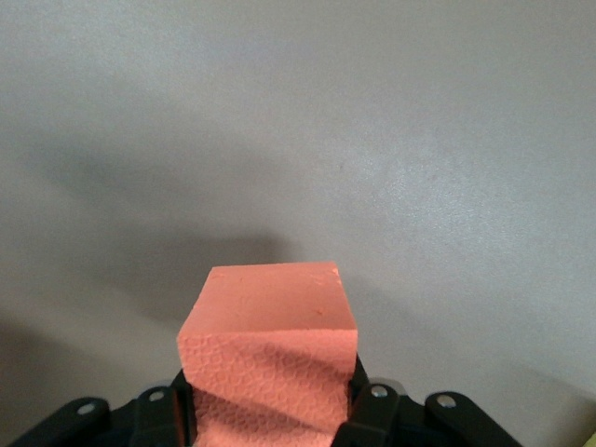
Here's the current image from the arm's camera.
- Which of point (299, 393) and point (113, 321) is at the front, depth-wise?
- point (299, 393)
- What's the depth to point (429, 320)? No need to be exact.
- 24 cm
- Point (189, 225) — depth? No need to be exact.
- 22 cm
- Point (299, 393) to point (189, 225), how far? No need to be exact.
- 13 cm
- What is the depth value of point (208, 24)? No need to be exact.
- 21 cm
